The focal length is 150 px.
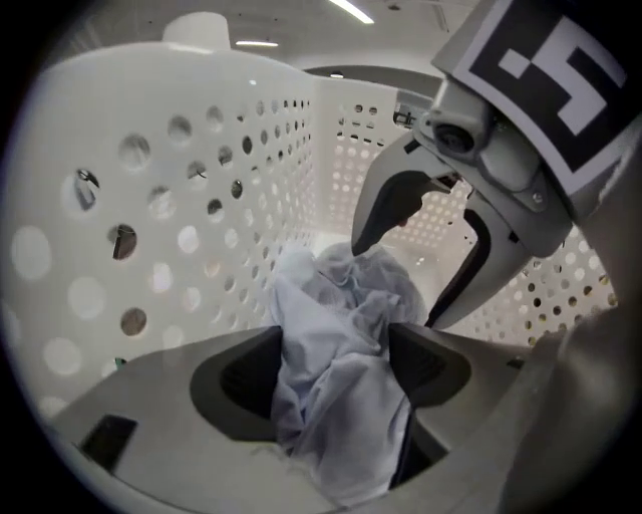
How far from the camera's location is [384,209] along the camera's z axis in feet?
0.391

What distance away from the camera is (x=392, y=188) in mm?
105

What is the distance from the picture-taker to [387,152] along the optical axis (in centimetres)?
10.1

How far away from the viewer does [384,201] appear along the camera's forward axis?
11.3cm

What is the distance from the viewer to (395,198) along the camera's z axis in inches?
4.47

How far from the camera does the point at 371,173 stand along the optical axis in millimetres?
115

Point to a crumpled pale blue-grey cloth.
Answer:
(341, 302)

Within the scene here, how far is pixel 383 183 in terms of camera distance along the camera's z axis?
0.105 metres

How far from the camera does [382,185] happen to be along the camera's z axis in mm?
106
